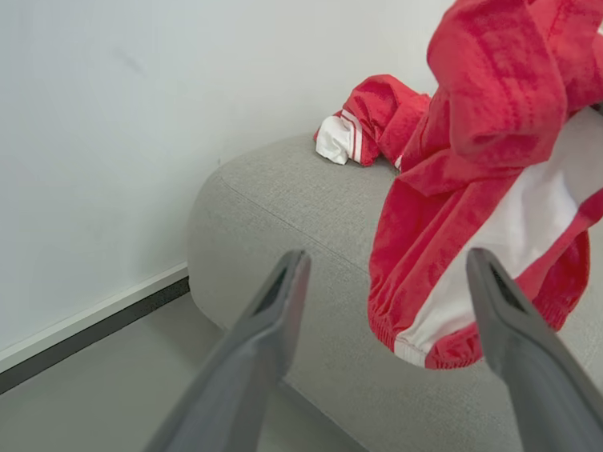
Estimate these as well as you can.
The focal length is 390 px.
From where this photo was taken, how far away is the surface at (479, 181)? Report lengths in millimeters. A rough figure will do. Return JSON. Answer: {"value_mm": 186}
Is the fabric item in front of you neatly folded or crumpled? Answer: Crumpled, not neatly folded.
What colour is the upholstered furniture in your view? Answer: The upholstered furniture is grey.
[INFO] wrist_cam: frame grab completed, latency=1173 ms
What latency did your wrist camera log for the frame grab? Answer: 1173 ms
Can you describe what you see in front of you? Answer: A red and white piece of clothing or cloth is draped over a rounded grey upholstered piece of furniture, with part of it hanging down towards my gripper. Behind it is a plain pale wall with a dark strip along its base, and the floor is grey. Two grey gripper fingers reach in from the bottom of the view.
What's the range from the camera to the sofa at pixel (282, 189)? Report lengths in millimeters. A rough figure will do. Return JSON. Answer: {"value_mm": 513}
